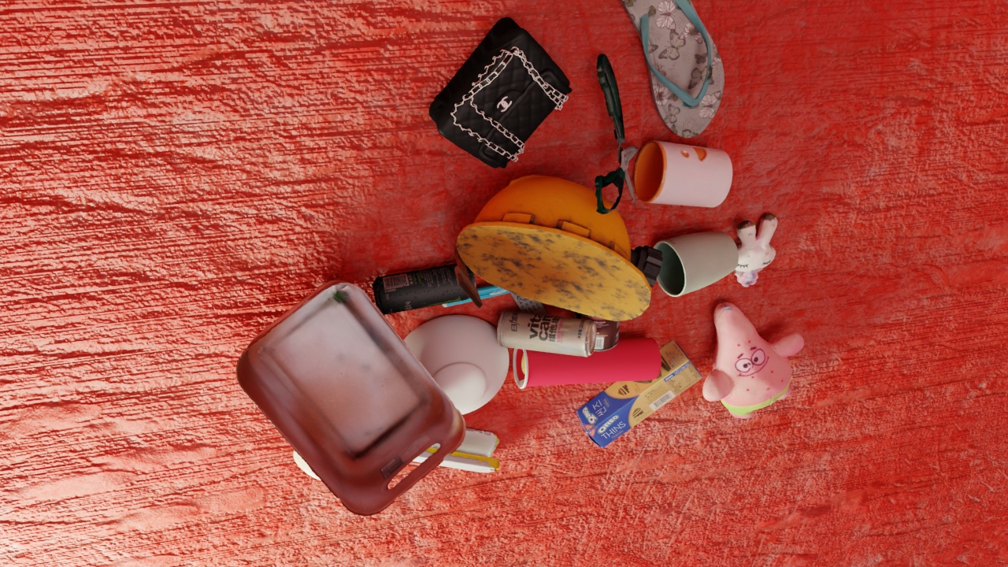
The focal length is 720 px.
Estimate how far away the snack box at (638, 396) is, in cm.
118.8
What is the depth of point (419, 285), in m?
0.963
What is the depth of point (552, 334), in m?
1.014
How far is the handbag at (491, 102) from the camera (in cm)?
85.2
